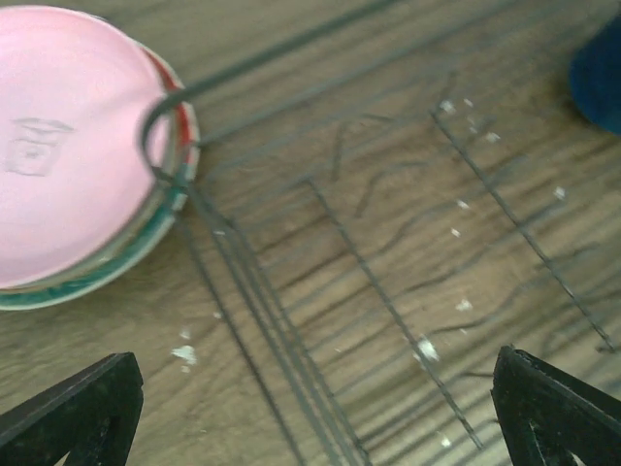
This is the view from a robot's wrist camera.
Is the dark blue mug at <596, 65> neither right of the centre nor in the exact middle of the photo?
no
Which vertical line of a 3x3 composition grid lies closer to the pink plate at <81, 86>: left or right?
left
